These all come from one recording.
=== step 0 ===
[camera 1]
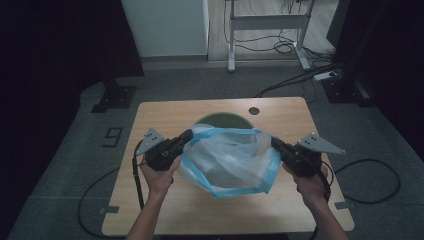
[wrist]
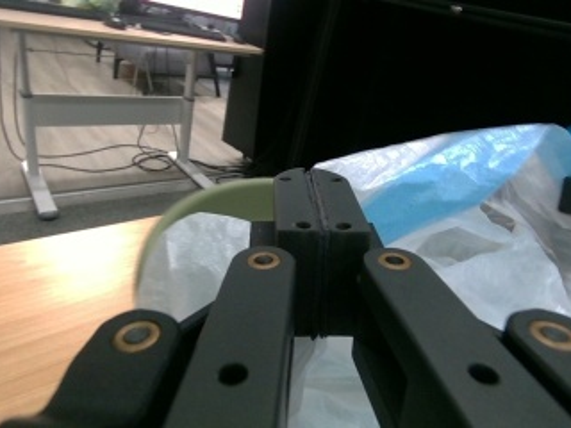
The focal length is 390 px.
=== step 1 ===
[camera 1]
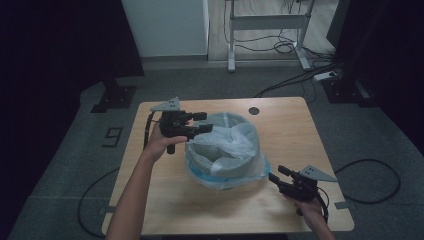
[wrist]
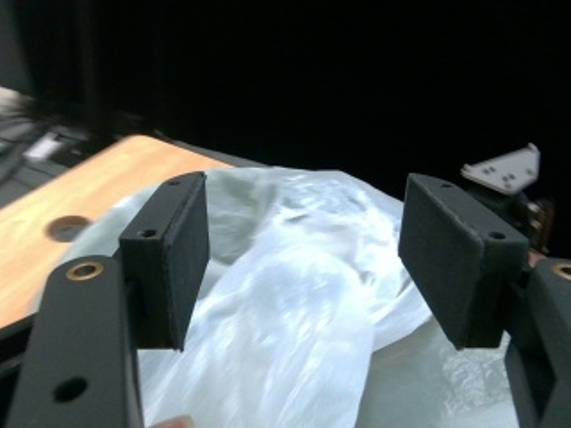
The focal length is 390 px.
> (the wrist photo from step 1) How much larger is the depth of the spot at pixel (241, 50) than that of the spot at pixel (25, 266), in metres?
Estimated 0.86 meters.
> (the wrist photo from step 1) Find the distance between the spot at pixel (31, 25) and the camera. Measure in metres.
Approximately 1.38 meters.
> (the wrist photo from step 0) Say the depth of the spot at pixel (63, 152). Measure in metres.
Approximately 2.03 meters.
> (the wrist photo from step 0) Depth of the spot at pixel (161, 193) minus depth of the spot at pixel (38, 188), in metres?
I'd say 0.28 meters.
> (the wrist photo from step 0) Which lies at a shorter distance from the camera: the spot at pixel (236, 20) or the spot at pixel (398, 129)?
Going with the spot at pixel (398, 129).
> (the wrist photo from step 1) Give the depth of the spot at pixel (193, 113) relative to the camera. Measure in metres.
Somewhere near 1.45 meters.
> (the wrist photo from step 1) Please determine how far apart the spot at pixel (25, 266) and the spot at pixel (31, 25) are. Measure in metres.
About 1.39 meters, straight-line.
